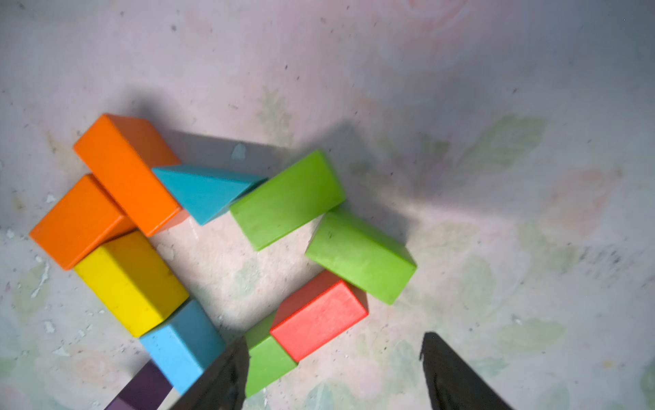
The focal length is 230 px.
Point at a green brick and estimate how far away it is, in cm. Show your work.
Position in the image: (287, 199)
Edges: (242, 230), (335, 173)
Apparent size = sqrt((335 - 242)^2 + (230 - 173)^2) = 109 px
Actual size: about 6.1 cm
Depth = focal length * actual size / apparent size = 230 * 6.1 / 109 = 12.9 cm
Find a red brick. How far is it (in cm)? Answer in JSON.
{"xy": [319, 315], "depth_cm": 14.6}
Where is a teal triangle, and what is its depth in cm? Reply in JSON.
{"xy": [206, 192], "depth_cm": 12.9}
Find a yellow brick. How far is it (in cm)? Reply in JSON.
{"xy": [131, 283], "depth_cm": 14.8}
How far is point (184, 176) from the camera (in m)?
0.128
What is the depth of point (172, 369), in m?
0.162
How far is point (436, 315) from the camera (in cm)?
17.4
